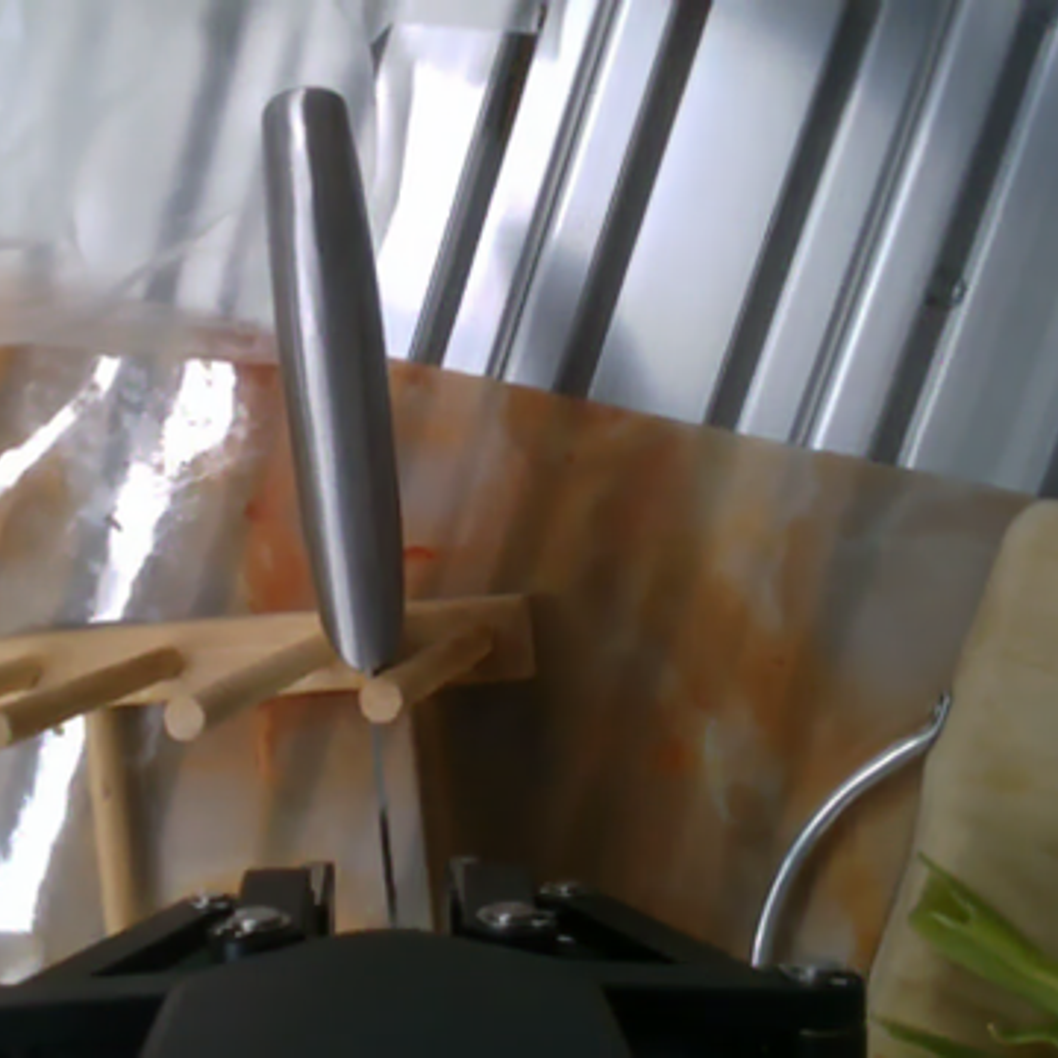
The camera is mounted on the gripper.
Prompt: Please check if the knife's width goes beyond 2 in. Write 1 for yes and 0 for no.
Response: 0

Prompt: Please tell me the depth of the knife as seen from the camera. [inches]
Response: I'd estimate 10.3 in.

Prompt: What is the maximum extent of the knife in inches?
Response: Approximately 4.7 in.

